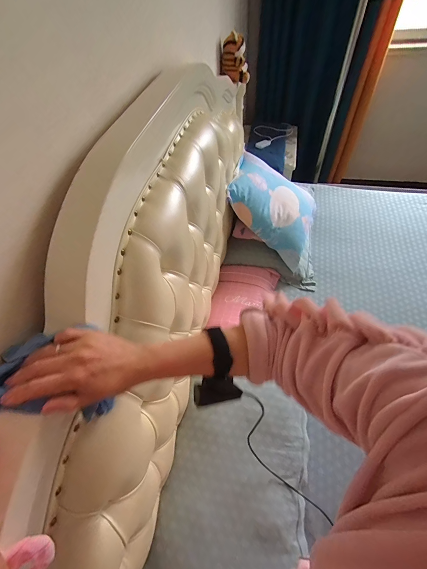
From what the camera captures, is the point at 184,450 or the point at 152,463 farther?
the point at 184,450

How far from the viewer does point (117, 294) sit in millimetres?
453

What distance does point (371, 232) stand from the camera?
132.7cm

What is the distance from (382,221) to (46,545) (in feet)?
5.433

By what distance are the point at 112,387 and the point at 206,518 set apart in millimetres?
593

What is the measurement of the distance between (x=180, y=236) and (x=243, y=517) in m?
0.737

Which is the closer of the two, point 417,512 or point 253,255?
point 417,512

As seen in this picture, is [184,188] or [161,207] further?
[184,188]

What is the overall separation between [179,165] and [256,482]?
0.849 meters

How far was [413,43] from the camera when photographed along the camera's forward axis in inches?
57.89

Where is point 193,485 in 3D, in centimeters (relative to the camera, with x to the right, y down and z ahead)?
(-5.3, 54.5, 69.9)

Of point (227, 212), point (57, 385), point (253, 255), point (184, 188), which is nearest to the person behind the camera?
point (57, 385)

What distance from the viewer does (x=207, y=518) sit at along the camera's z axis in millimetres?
662

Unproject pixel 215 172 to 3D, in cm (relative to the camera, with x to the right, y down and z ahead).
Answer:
(0.7, -34.3, 79.1)

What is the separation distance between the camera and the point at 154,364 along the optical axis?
0.351 m

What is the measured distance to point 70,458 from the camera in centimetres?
38.1

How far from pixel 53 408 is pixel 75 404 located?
0.022 meters

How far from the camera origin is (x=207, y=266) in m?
0.837

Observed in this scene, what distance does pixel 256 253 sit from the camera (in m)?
1.196

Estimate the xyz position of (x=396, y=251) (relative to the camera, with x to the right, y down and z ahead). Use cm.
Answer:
(89.7, -16.3, 126.1)

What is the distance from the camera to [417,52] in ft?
5.089

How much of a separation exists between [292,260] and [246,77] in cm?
81.8

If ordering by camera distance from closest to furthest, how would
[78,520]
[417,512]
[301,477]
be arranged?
[417,512] → [78,520] → [301,477]
